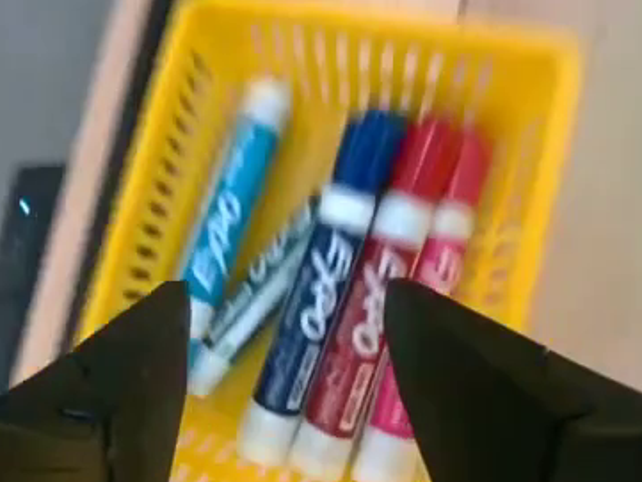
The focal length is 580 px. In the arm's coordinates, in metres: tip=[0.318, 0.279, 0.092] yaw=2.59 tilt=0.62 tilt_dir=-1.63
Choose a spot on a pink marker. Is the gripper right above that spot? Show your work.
Pink marker: at (385, 470)
Going straight down, the gripper lands at: (352, 312)
Error right in the image ~ 0.008 m
Error up in the image ~ -0.047 m
Image right, in the arm's axes = (cos(yaw), sin(yaw)) = (cos(2.59), sin(2.59)) = (-0.852, 0.524)
Image up, in the arm's axes = (-sin(yaw), cos(yaw)) = (-0.524, -0.852)
Move = error right * image right + error up * image up = 0.008 * (-0.852, 0.524) + (-0.047) * (-0.524, -0.852) = (0.018, 0.044) m
New position = tip + move = (0.318, 0.279) + (0.018, 0.044) = (0.336, 0.323) m
Distance to move = sqrt(0.018**2 + 0.044**2) = 0.048 m
Lined up (within 0.02 m)? 0.048 >= 0.02, so no
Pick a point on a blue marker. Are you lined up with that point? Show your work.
Blue marker: at (372, 134)
Going straight down, the gripper lands at: (352, 312)
Error right in the image ~ 0.010 m
Error up in the image ~ 0.055 m
Image right, in the arm's axes = (cos(yaw), sin(yaw)) = (cos(2.59), sin(2.59)) = (-0.852, 0.524)
Image up, in the arm's axes = (-sin(yaw), cos(yaw)) = (-0.524, -0.852)
Move = error right * image right + error up * image up = 0.010 * (-0.852, 0.524) + 0.055 * (-0.524, -0.852) = (-0.037, -0.042) m
New position = tip + move = (0.318, 0.279) + (-0.037, -0.042) = (0.281, 0.237) m
Distance to move = sqrt((-0.037)**2 + (-0.042)**2) = 0.056 m
Lined up (within 0.02 m)? 0.056 >= 0.02, so no
